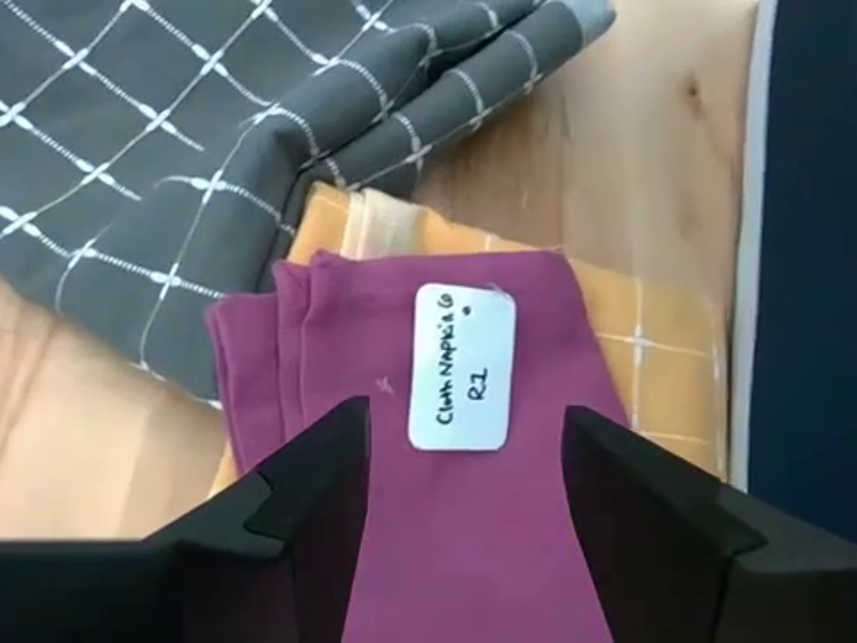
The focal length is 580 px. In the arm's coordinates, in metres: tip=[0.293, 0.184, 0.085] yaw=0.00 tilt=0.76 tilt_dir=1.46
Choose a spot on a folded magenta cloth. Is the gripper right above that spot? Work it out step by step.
Folded magenta cloth: at (465, 518)
Going straight down, the gripper lands at: (424, 478)
Gap right in the picture ≈ 0.013 m
Gap up in the picture ≈ -0.011 m
Picture right, in the arm's axes = (cos(yaw), sin(yaw)) = (cos(0.00), sin(0.00)) = (1.000, 0.000)
Picture up, in the arm's axes = (-sin(yaw), cos(yaw)) = (0.000, 1.000)
Move = gap right × picture right + gap up × picture up = 0.013 × (1.000, 0.000) + (-0.011) × (0.000, 1.000) = (0.013, -0.011) m
Goal = tip + move = (0.293, 0.184) + (0.013, -0.011) = (0.306, 0.173) m
Distance to move = √(0.013² + (-0.011)²) = 0.017 m
Lined up (within 0.02 m)? 0.017 < 0.02, so yes
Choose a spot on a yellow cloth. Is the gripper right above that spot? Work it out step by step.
Yellow cloth: at (654, 340)
Going straight down, the gripper lands at: (424, 478)
Gap right in the picture ≈ 0.094 m
Gap up in the picture ≈ 0.058 m
Picture right, in the arm's axes = (cos(yaw), sin(yaw)) = (cos(0.00), sin(0.00)) = (1.000, 0.000)
Picture up, in the arm's axes = (-sin(yaw), cos(yaw)) = (0.000, 1.000)
Move = gap right × picture right + gap up × picture up = 0.094 × (1.000, 0.000) + 0.058 × (0.000, 1.000) = (0.094, 0.058) m
Goal = tip + move = (0.293, 0.184) + (0.094, 0.058) = (0.387, 0.242) m
Distance to move = √(0.094² + 0.058²) = 0.110 m
Lined up (within 0.02 m)? 0.110 ≥ 0.02, so no
